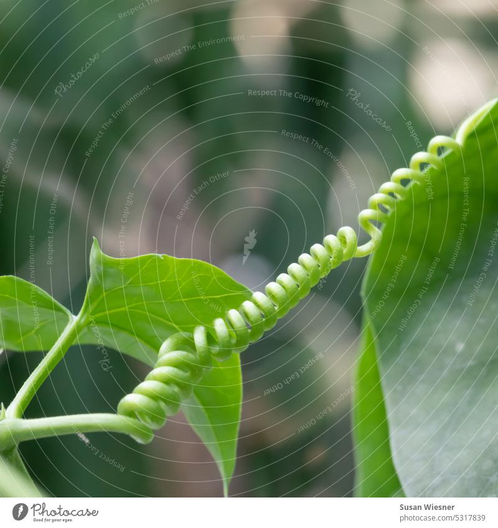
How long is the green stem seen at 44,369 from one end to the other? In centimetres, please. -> 1.6
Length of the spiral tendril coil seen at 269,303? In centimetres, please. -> 6.2
